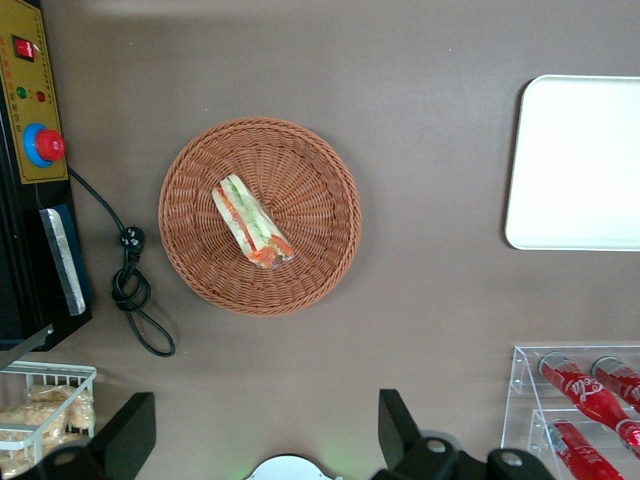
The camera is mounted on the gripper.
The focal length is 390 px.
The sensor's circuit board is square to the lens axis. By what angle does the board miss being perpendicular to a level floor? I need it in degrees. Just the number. 79
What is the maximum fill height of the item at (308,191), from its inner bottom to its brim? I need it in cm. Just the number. 5
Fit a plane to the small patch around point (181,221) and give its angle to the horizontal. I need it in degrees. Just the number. 52
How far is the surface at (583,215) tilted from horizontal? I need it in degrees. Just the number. 0
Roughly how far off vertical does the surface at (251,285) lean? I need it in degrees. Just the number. 50
